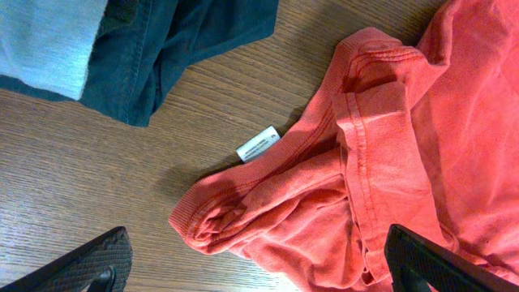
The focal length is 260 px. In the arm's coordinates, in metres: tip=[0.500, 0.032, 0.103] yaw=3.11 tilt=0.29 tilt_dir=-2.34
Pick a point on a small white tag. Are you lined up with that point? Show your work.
Small white tag: pixel (260, 143)
Spot straight below the gripper: (231, 156)
Error right in the image ~ 0.022 m
Error up in the image ~ 0.011 m
Image right, in the arm's axes = (cos(yaw), sin(yaw)) = (cos(3.11), sin(3.11)) = (-1.000, 0.032)
Image up, in the arm's axes = (-sin(yaw), cos(yaw)) = (-0.032, -1.000)
Move = error right * image right + error up * image up = 0.022 * (-1.000, 0.032) + 0.011 * (-0.032, -1.000) = (-0.022, -0.010) m
Goal = tip + move = (0.500, 0.032) + (-0.022, -0.010) = (0.478, 0.022) m
Distance to move = sqrt((-0.022)**2 + (-0.010)**2) = 0.024 m
Lined up (within 0.02 m)? 0.024 >= 0.02, so no
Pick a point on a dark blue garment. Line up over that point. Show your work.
Dark blue garment: pixel (173, 32)
Spot straight below the gripper: (231, 156)
Error right in the image ~ -0.033 m
Error up in the image ~ 0.081 m
Image right, in the arm's axes = (cos(yaw), sin(yaw)) = (cos(3.11), sin(3.11)) = (-1.000, 0.032)
Image up, in the arm's axes = (-sin(yaw), cos(yaw)) = (-0.032, -1.000)
Move = error right * image right + error up * image up = -0.033 * (-1.000, 0.032) + 0.081 * (-0.032, -1.000) = (0.030, -0.082) m
Goal = tip + move = (0.500, 0.032) + (0.030, -0.082) = (0.530, -0.050) m
Distance to move = sqrt(0.030**2 + (-0.082)**2) = 0.087 m
Lined up before the move (within 0.02 m)? 0.087 >= 0.02, so no
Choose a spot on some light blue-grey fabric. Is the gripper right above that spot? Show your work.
Light blue-grey fabric: pixel (49, 27)
Spot straight below the gripper: (231, 156)
Error right in the image ~ -0.073 m
Error up in the image ~ 0.075 m
Image right, in the arm's axes = (cos(yaw), sin(yaw)) = (cos(3.11), sin(3.11)) = (-1.000, 0.032)
Image up, in the arm's axes = (-sin(yaw), cos(yaw)) = (-0.032, -1.000)
Move = error right * image right + error up * image up = -0.073 * (-1.000, 0.032) + 0.075 * (-0.032, -1.000) = (0.071, -0.077) m
Goal = tip + move = (0.500, 0.032) + (0.071, -0.077) = (0.571, -0.045) m
Distance to move = sqrt(0.071**2 + (-0.077)**2) = 0.105 m
Lined up (within 0.02 m)? 0.105 >= 0.02, so no
